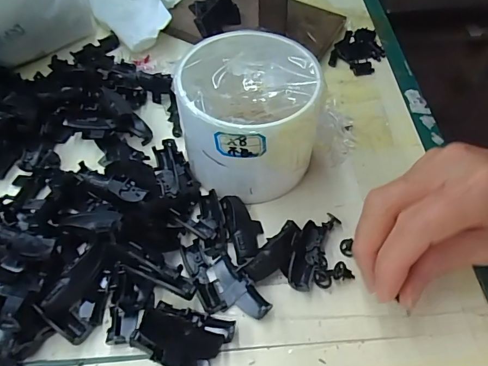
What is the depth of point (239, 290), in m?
0.219
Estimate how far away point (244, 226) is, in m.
0.241
